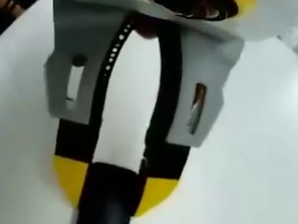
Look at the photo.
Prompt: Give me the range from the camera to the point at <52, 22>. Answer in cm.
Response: About 23 centimeters.

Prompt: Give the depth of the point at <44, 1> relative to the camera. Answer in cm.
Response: About 26 centimeters.

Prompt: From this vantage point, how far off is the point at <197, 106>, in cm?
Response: About 10 centimeters.

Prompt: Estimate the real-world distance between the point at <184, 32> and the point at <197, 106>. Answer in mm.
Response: About 37 millimeters.

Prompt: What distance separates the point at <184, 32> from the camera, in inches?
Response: About 3 inches.

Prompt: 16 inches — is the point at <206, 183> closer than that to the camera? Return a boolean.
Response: True

